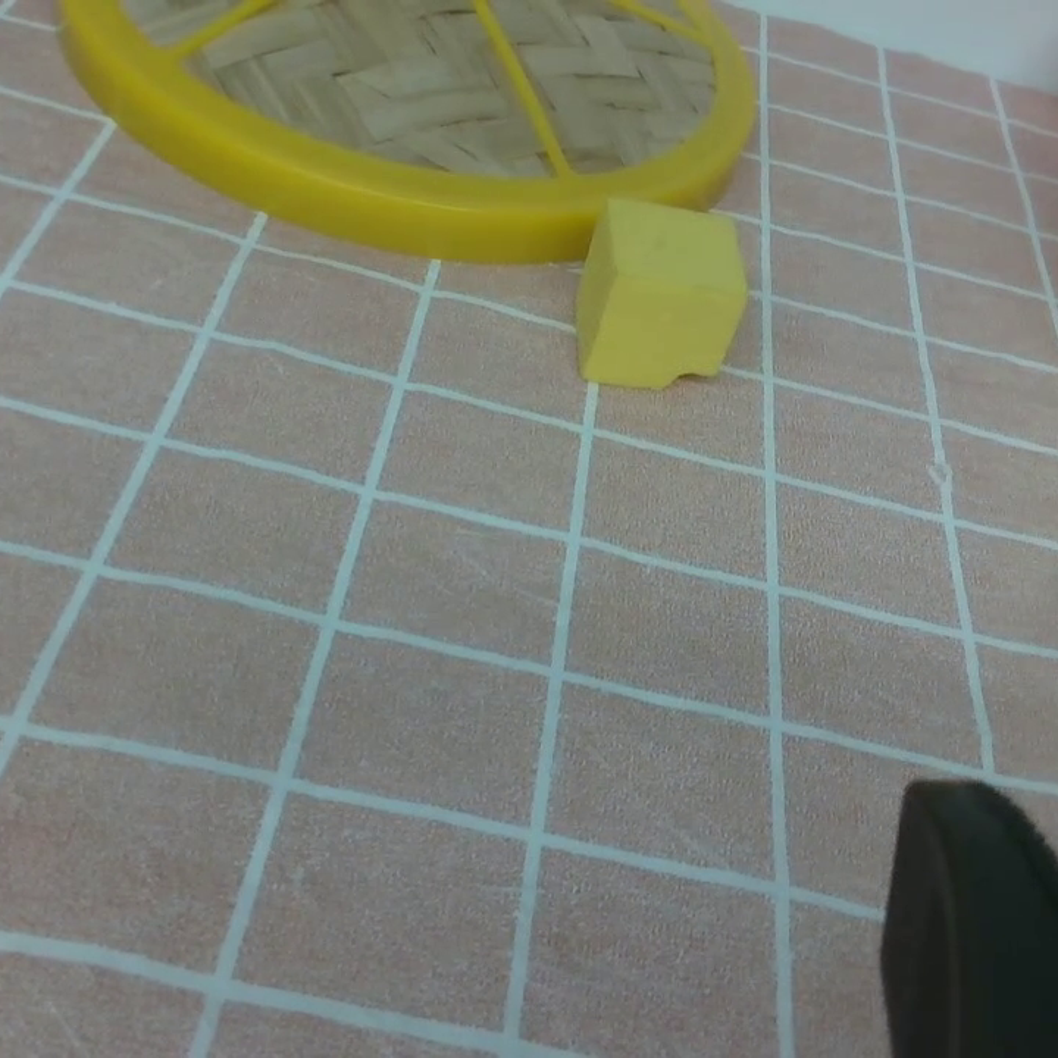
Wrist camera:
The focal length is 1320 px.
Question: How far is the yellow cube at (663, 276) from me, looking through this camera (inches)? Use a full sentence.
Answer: The yellow cube at (663, 276) has a depth from the camera of 12.8 in.

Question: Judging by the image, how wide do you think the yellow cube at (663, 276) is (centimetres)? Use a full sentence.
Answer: The yellow cube at (663, 276) has a width of 4.2 cm.

